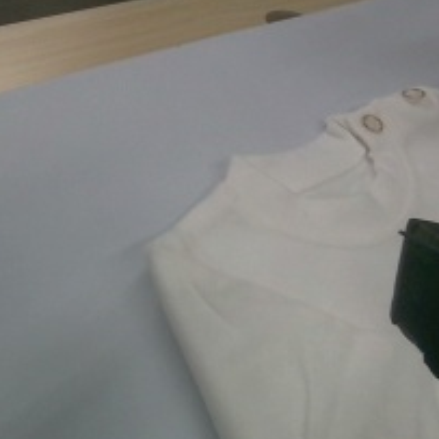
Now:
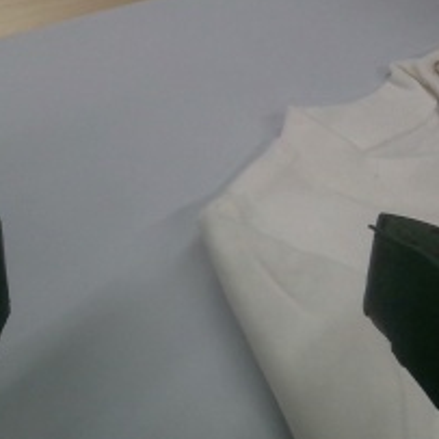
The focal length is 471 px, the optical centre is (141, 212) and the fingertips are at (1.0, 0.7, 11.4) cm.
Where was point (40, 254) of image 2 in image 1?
[7, 283]
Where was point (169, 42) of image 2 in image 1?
[135, 99]
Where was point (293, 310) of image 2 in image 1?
[222, 327]
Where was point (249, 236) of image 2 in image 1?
[189, 265]
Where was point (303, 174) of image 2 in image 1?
[242, 212]
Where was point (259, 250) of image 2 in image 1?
[196, 277]
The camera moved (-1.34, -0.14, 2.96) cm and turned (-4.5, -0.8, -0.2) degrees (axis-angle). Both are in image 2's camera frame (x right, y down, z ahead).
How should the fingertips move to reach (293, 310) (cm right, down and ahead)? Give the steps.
In image 1: (222, 327)
Lens distortion: small
With the camera's turn undone = (222, 327) rotated by (4.5, 0.8, 0.2) degrees = (227, 289)
Disparity in x = 227 - 293 = -66 px
Pixels from centre = 227 - 141 = 86 px
Depth = (focal length * move right - pixels from centre * move ahead) / disparity = (471 * (-1.34) - 86 * 2.96) / (-66) = (-631.14 - 254.56) / (-66) = -885.7 / (-66) = 13.4 cm
Right of the camera = (x - centre x) * depth / focal length = (293 - 141) * 13.4 / 471 = 4.3 cm
Down from the camera = (y - centre y) * depth / focal length = (310 - 212) * 13.4 / 471 = 2.8 cm
Offset = (right, down, depth) - fingertips = (4.3, 2.8, 13.4) - (1.0, 0.7, 11.4) = (3.3, 2.1, 2.0) cm
Would closing now pinch that exact spot? no
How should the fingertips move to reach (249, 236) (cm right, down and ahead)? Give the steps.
In image 1: (189, 265)
Lens distortion: small
With the camera's turn undone = (189, 265) rotated by (4.5, 0.8, 0.2) degrees = (195, 228)
Disparity in x = 195 - 249 = -54 px
Pixels from centre = 195 - 141 = 54 px
Depth = (focal length * move right - pixels from centre * move ahead) / disparity = (471 * (-1.34) - 54 * 2.96) / (-54) = (-631.14 - 159.84) / (-54) = -790.98 / (-54) = 14.6 cm
Right of the camera = (x - centre x) * depth / focal length = (249 - 141) * 14.6 / 471 = 3.3 cm
Down from the camera = (y - centre y) * depth / focal length = (236 - 212) * 14.6 / 471 = 0.7 cm
Offset = (right, down, depth) - fingertips = (3.3, 0.7, 14.6) - (1.0, 0.7, 11.4) = (2.3, 0.0, 3.2) cm
Would closing now pinch that exact spot? no
